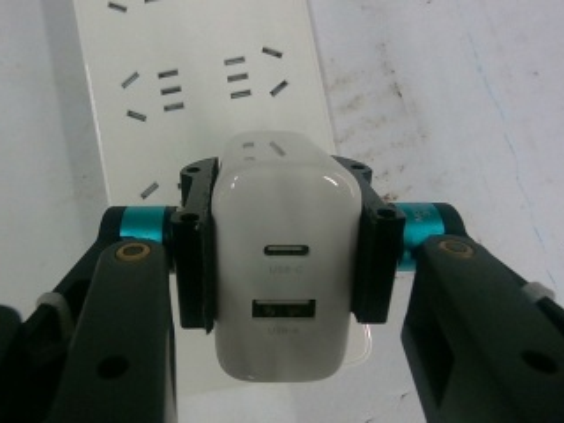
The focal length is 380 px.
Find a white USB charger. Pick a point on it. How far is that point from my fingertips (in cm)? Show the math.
Where the fingertips would meet: pixel (271, 233), depth ≈ 11.2 cm
White USB charger: pixel (286, 265), depth ≈ 8.5 cm
Forward = object depth - fingertip depth = 8.5 - 11.2 = -2.7 cm
Right of the fingertips ≈ 0.1 cm
Down from the fingertips ≈ 0.6 cm
Straight-line distance = √(forward² + right² + down²) = √((-2.7)² + 0.1² + 0.6²) = 2.8 cm
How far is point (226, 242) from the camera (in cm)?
8.5
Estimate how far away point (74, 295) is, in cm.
7.4
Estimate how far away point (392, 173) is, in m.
0.17
